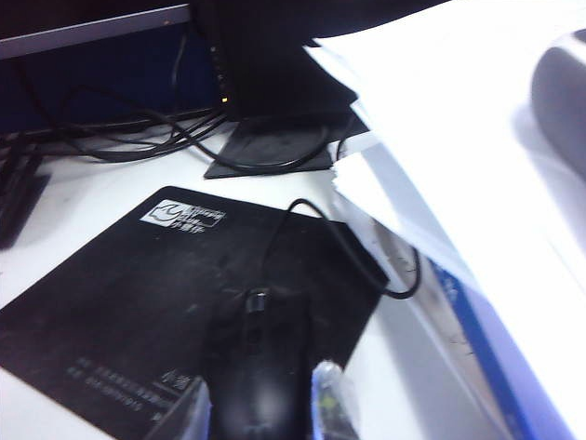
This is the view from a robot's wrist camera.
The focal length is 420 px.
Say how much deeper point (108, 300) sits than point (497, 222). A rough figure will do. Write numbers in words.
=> Six inches
